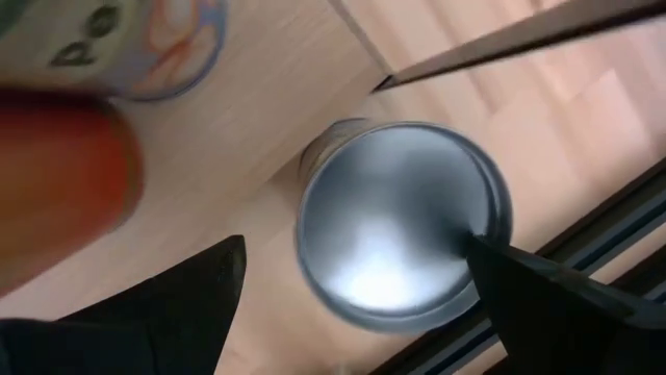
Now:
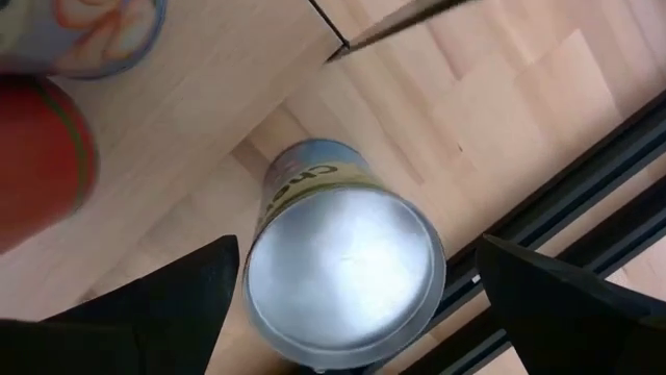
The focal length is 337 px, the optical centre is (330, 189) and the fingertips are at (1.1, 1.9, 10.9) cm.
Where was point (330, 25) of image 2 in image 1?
[376, 60]
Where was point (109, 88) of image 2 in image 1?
[164, 110]
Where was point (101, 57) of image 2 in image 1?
[165, 81]
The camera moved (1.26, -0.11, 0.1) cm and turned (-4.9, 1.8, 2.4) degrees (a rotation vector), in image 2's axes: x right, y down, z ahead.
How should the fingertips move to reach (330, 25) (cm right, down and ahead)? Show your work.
Same point in image 1: (376, 60)
Lens distortion: small
Without the rotation = (376, 60) rotated by (4.9, -1.8, -2.4) degrees = (361, 25)
Parallax in x = 361 - 330 = 31 px
Pixels from centre = 361 - 330 = 31 px
Depth = (focal length * move right - pixels from centre * move ahead) / parallax = (337 * 1.26 - 31 * 0.1) / 31 = (424.62 - 3.1) / 31 = 421.52 / 31 = 13.6 cm
Right of the camera = (x - centre x) * depth / focal length = (330 - 330) * 13.6 / 337 = 0.0 cm
Down from the camera = (y - centre y) * depth / focal length = (25 - 189) * 13.6 / 337 = -6.6 cm
From the fingertips = (right, down, depth) - fingertips = (0.0, -6.6, 13.6) - (1.1, 1.9, 10.9) = (-1.1, -8.5, 2.7) cm
Between the fingers? no
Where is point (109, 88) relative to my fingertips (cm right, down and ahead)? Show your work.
Same point in image 1: (164, 110)
Lens distortion: small
Without the rotation = (164, 110) rotated by (4.9, -1.8, -2.4) degrees = (143, 85)
Parallax in x = 143 - 109 = 34 px
Pixels from centre = 143 - 330 = -187 px
Depth = (focal length * move right - pixels from centre * move ahead) / parallax = (337 * 1.26 - (-187) * 0.1) / 34 = (424.62 - (-18.7)) / 34 = 443.32 / 34 = 13.0 cm
Right of the camera = (x - centre x) * depth / focal length = (109 - 330) * 13.0 / 337 = -8.5 cm
Down from the camera = (y - centre y) * depth / focal length = (88 - 189) * 13.0 / 337 = -3.9 cm
From the fingertips = (right, down, depth) - fingertips = (-8.5, -3.9, 13.0) - (1.1, 1.9, 10.9) = (-9.6, -5.8, 2.1) cm
Between the fingers? no
